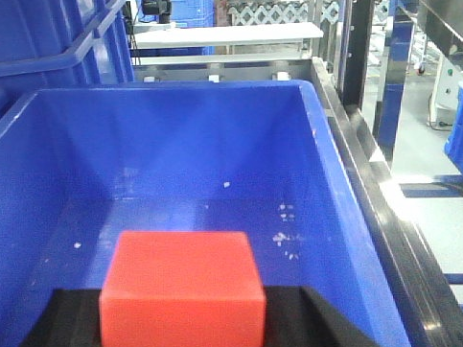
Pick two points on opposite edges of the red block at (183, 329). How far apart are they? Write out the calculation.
Physical size ≈ 3.5 cm
Edge pixels: (101, 329), (264, 329)
Size in pixels = 264 − 101 = 163 px
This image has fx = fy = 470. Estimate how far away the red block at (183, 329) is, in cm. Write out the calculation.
Distance from the camera = focal length × physical size ÷ size in pixels = 470 × 3.5 ÷ 163 = 10.1 cm
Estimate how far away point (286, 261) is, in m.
0.543
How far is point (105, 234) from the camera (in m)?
0.600
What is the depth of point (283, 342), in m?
0.094
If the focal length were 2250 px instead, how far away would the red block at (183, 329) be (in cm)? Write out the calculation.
Distance from the camera = focal length × physical size ÷ size in pixels = 2250 × 3.5 ÷ 163 = 48.3 cm
